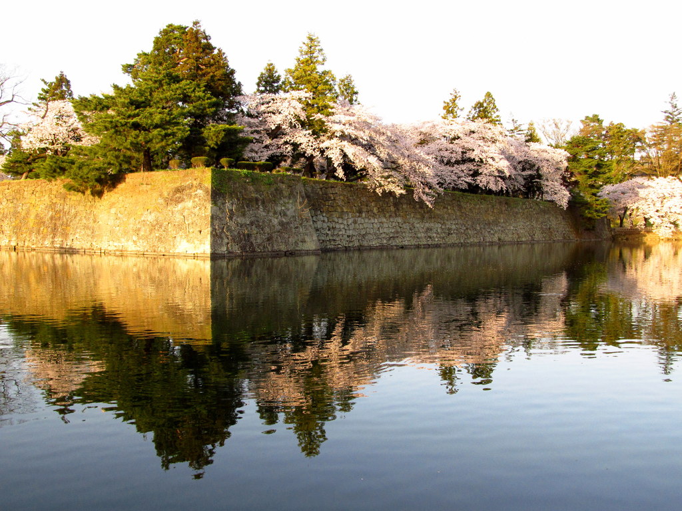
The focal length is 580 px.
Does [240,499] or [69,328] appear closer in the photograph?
[240,499]

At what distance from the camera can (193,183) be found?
2111 cm

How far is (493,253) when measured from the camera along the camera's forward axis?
26.8 m

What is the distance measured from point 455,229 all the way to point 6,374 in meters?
31.8

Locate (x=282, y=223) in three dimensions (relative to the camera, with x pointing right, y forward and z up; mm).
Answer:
(-2355, 23328, 1291)

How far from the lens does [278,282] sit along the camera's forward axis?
1346 cm

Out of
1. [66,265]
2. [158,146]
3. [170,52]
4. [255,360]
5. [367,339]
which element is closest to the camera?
[255,360]

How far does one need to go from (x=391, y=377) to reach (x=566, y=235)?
44928mm

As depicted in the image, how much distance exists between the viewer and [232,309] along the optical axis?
31.1 ft

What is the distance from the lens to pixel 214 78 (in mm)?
26500

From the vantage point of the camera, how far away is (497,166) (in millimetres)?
36781

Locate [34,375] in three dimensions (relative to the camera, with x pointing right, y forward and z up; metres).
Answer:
(-2.89, 5.49, -1.13)

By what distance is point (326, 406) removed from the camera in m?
4.66

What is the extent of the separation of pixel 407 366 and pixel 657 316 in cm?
564

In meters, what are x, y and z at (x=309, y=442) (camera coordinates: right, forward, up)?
(-0.21, 3.95, -1.27)

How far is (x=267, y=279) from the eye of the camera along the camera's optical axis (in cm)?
1417

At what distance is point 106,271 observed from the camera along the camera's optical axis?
15617 millimetres

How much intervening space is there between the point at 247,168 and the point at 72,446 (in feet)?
73.2

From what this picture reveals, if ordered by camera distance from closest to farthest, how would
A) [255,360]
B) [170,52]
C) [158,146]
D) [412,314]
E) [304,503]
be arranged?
[304,503] → [255,360] → [412,314] → [158,146] → [170,52]

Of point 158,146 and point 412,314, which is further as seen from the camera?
point 158,146

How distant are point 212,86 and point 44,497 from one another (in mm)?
25388

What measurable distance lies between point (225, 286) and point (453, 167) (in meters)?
27.6

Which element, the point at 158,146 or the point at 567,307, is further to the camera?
the point at 158,146
